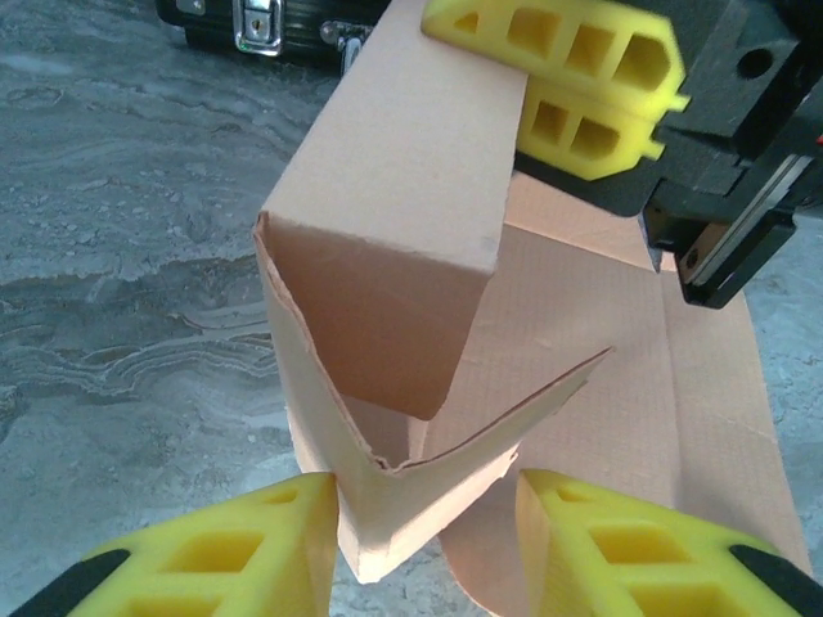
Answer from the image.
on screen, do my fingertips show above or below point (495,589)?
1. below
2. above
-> 2. above
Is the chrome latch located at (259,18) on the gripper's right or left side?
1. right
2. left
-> 2. left
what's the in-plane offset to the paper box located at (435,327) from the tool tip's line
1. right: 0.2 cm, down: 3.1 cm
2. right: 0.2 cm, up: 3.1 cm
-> 2. right: 0.2 cm, up: 3.1 cm
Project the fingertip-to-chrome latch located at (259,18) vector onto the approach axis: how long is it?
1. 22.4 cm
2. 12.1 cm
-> 1. 22.4 cm
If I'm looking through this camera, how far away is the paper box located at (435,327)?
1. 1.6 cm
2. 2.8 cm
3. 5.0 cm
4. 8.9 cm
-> 4. 8.9 cm
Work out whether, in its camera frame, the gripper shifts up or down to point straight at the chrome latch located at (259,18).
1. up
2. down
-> 1. up
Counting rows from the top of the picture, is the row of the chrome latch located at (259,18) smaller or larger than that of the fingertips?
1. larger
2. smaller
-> 2. smaller
